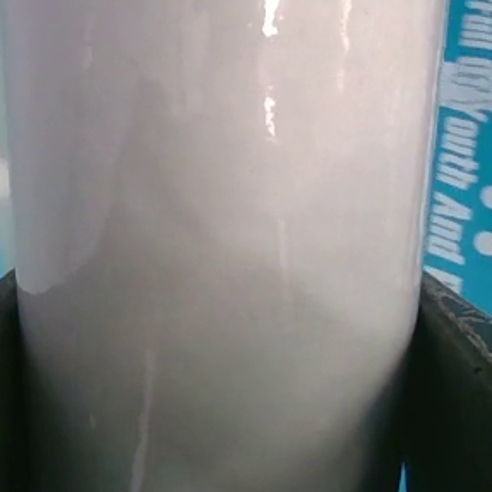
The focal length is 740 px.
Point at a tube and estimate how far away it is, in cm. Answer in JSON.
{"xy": [218, 114], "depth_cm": 8.3}
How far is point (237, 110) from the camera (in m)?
0.08
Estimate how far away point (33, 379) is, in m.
0.11
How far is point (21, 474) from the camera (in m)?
0.11
